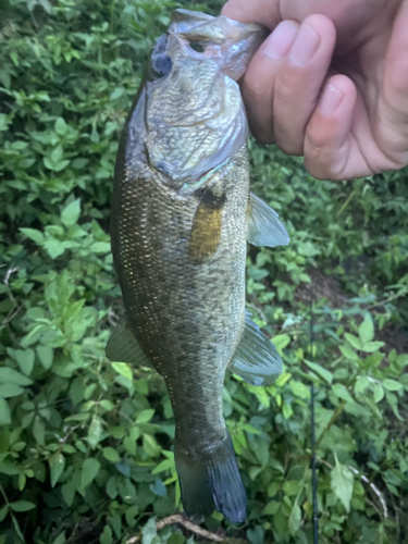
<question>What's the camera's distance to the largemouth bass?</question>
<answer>190 millimeters</answer>
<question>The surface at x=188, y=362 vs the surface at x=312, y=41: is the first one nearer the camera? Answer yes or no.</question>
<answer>no</answer>
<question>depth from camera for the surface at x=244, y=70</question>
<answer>198 millimeters</answer>
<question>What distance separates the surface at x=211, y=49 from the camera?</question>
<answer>188 millimeters</answer>
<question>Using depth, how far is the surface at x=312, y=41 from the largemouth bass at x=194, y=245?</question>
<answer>89 millimeters</answer>
